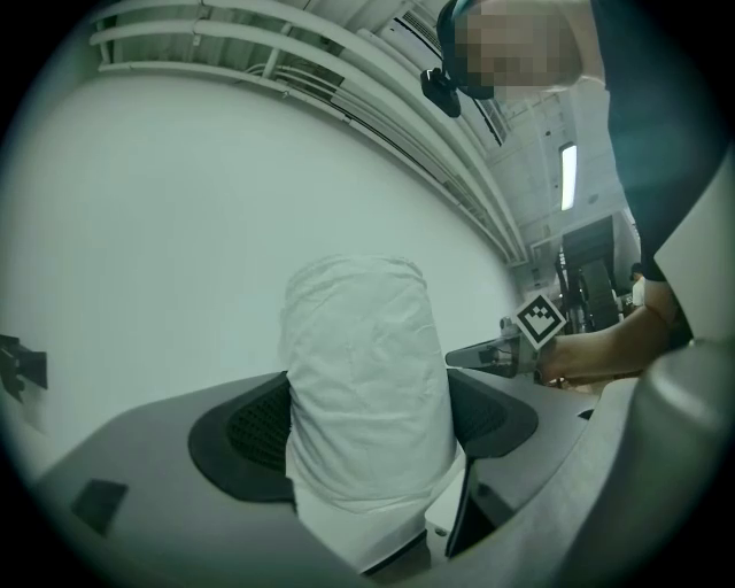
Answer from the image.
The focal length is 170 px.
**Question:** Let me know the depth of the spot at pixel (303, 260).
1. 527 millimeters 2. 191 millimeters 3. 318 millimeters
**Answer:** 1

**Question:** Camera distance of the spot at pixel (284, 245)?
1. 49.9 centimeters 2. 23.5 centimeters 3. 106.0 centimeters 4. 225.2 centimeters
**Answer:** 1

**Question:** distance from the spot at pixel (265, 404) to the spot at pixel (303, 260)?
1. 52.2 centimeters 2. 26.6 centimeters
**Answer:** 1

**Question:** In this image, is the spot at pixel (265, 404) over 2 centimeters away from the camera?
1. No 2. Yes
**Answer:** 2

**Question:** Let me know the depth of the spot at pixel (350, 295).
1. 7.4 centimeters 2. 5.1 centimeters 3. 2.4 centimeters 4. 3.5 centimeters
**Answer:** 1

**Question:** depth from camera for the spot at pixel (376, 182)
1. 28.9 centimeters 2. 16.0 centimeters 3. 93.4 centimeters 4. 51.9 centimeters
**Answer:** 3

